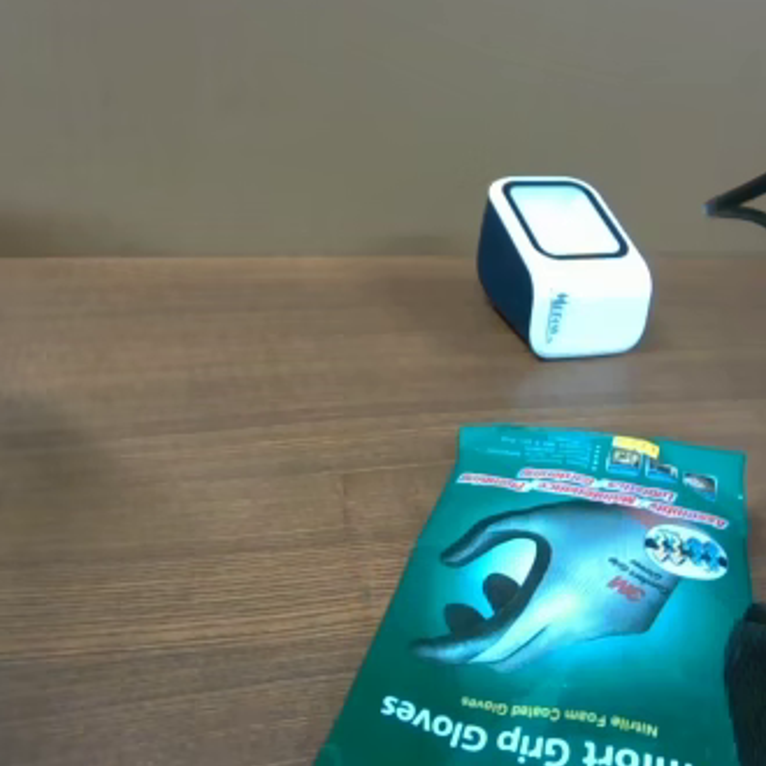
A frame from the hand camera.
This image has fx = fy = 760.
[INFO] grip width for the scanner at (562, 265) (centimetres): 11.6
[INFO] the green glove pack at (576, 590) range from camera (centimetres): 28.9
[INFO] depth of the scanner at (562, 265) (centimetres): 48.0
